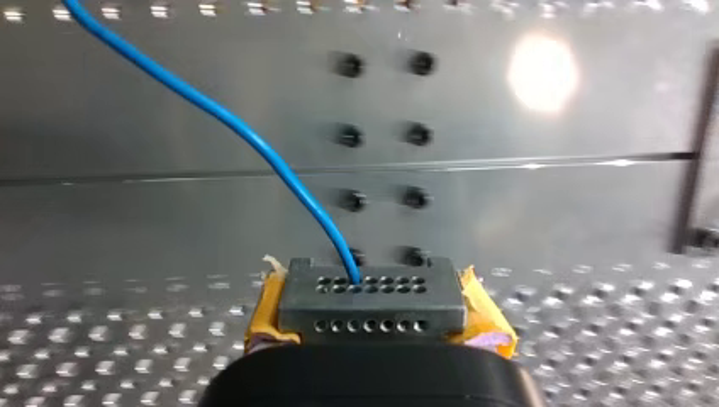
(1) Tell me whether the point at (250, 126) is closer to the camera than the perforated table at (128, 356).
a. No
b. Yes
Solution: b
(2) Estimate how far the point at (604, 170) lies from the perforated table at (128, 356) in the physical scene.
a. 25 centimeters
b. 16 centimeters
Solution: a
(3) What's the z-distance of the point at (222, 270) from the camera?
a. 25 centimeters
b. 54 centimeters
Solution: a
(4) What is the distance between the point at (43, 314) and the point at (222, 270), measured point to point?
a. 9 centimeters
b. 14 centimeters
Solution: a
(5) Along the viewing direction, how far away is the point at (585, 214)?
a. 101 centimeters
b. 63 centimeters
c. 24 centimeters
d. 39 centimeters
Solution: c
